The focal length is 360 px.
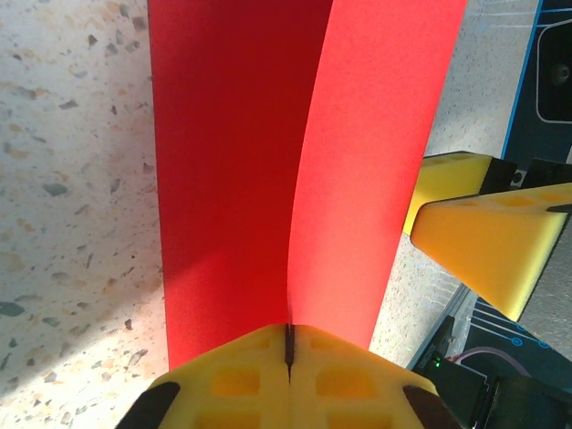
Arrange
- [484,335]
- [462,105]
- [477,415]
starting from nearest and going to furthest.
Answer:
[462,105], [477,415], [484,335]

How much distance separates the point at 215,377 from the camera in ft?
0.222

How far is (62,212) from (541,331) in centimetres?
13.7

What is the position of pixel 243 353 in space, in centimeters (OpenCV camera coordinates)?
(-0.9, 2.9, 7.3)

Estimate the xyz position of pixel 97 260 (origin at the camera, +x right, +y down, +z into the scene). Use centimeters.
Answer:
(-4.6, 1.1, 8.5)

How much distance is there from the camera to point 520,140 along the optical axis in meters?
0.559

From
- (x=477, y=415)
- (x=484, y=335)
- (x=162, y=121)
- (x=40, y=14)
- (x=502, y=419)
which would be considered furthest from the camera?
(x=484, y=335)

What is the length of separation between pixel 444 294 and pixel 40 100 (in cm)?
46.3

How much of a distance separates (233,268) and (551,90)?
0.169 m

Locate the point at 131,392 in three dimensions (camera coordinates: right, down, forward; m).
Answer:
(-0.045, 0.052, 0.103)

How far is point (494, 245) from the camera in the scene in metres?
0.107

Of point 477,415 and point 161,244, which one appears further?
point 477,415

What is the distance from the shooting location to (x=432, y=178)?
169mm

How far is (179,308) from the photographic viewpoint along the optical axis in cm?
10.3

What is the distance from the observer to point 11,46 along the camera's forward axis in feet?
0.206

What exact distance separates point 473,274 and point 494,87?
338 millimetres

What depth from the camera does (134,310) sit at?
0.097 m

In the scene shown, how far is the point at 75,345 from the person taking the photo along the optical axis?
86mm

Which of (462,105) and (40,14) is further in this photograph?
(462,105)

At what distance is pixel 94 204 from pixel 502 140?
21.26 inches

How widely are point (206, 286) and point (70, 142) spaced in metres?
0.048

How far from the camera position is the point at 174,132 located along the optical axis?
0.086 m

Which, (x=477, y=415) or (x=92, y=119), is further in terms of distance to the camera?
(x=477, y=415)
